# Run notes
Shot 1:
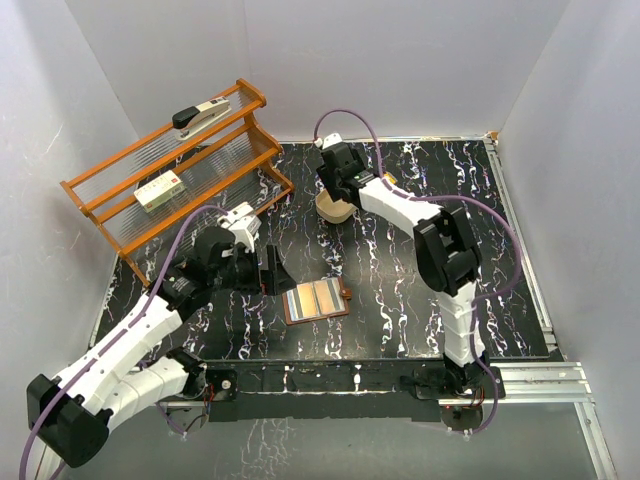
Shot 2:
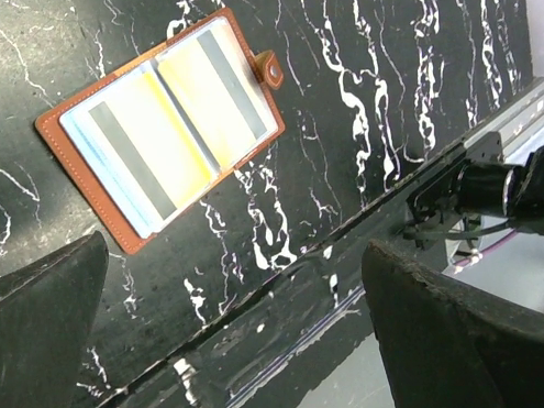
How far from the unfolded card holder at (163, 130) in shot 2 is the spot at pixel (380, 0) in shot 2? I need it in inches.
10.5in

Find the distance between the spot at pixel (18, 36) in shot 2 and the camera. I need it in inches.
8.8in

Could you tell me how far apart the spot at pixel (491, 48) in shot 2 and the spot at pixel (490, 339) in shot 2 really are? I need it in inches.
22.8in

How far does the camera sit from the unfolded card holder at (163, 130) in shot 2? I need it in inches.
10.8in

